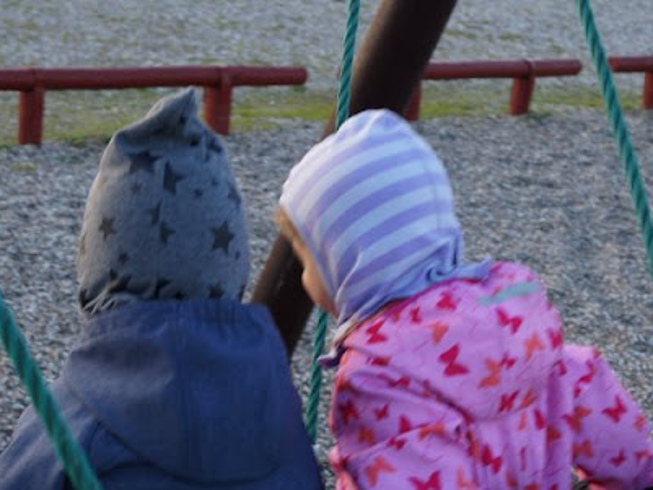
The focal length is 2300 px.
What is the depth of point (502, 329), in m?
2.526
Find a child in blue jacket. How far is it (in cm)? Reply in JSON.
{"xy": [137, 432], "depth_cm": 231.6}
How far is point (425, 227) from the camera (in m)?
2.556
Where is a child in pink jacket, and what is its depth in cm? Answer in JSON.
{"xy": [443, 385], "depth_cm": 249.8}
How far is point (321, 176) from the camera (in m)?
2.566
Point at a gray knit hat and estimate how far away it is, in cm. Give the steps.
Pixel: (163, 215)
Edges: (145, 298), (191, 88)
Size in pixels = sqrt((191 - 145)**2 + (298 - 88)**2) = 215 px
Physical size ~ 22.6 cm
Distance from the camera = focal length * physical size / size in pixels = 2300 * 22.6 / 215 = 241.8 cm
